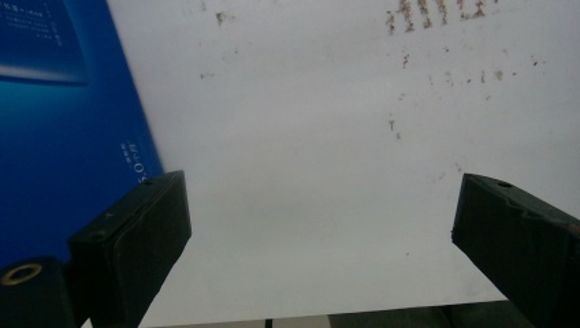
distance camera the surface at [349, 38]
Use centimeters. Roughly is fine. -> about 20 cm
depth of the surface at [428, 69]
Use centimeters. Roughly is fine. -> about 20 cm
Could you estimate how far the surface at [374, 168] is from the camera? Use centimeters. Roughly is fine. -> about 23 cm
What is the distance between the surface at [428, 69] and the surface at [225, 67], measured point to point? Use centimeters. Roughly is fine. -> about 14 cm
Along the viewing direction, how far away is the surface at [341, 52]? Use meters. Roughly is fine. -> about 0.21 m
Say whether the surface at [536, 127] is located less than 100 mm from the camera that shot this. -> no
